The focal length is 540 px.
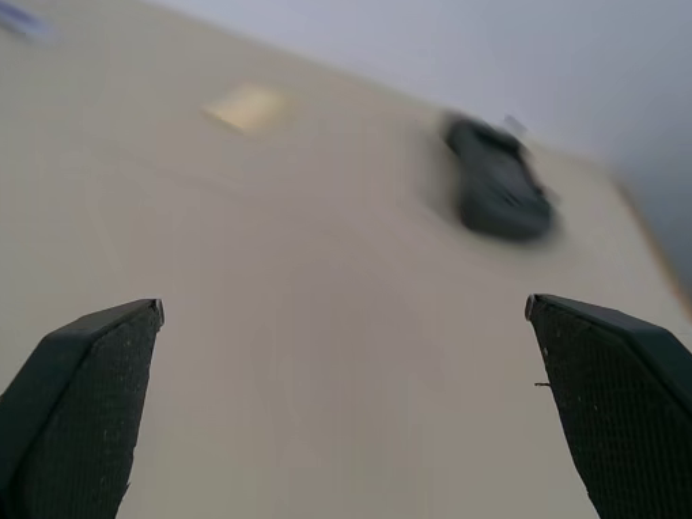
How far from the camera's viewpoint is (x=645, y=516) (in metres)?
0.069

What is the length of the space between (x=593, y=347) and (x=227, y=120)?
18.40 inches

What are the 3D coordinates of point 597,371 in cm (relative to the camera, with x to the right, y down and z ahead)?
(3.7, 1.7, 8.1)

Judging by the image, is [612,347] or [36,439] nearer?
[36,439]

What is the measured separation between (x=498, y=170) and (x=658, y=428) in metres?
0.476

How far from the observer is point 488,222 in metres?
0.483

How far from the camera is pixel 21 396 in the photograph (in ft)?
0.203

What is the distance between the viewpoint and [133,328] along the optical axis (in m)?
0.088

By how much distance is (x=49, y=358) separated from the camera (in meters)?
0.068

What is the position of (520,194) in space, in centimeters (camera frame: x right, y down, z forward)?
(15.6, -5.8, 49.1)

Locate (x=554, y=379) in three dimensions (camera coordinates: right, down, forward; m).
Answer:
(0.037, 0.021, 0.096)

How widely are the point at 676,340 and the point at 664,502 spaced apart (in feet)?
0.069

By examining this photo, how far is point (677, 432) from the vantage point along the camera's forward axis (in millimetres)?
64

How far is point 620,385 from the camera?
75mm

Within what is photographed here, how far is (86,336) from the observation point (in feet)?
0.240

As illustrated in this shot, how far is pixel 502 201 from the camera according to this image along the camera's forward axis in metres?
0.477

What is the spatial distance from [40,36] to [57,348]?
0.567m
